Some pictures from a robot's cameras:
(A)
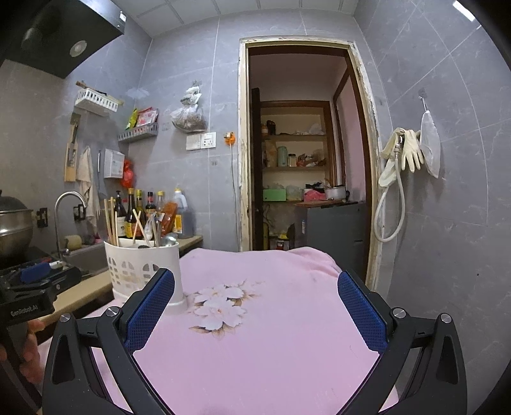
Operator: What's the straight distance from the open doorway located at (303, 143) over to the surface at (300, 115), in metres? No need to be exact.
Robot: 0.4
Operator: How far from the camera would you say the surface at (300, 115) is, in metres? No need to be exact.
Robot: 2.2
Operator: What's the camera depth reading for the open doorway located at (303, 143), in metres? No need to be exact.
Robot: 2.2
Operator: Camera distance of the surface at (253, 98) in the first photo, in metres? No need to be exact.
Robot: 1.8
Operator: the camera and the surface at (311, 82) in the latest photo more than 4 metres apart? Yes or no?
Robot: no
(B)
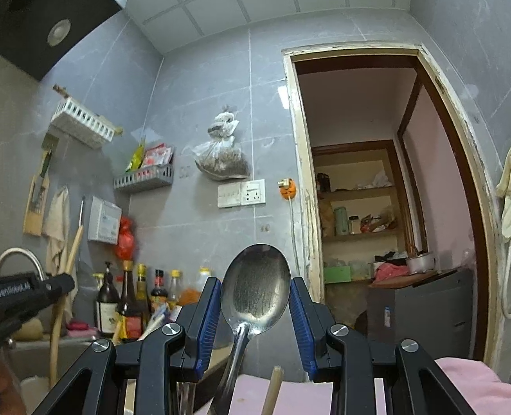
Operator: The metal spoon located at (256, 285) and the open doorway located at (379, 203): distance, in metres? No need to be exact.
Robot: 2.2
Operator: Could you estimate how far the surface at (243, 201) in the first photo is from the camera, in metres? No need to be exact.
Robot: 1.0
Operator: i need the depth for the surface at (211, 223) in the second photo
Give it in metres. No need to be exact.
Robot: 0.8
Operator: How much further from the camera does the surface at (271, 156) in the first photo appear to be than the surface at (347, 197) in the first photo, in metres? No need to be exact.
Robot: 0.5
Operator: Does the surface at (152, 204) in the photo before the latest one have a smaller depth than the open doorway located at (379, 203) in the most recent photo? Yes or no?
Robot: yes
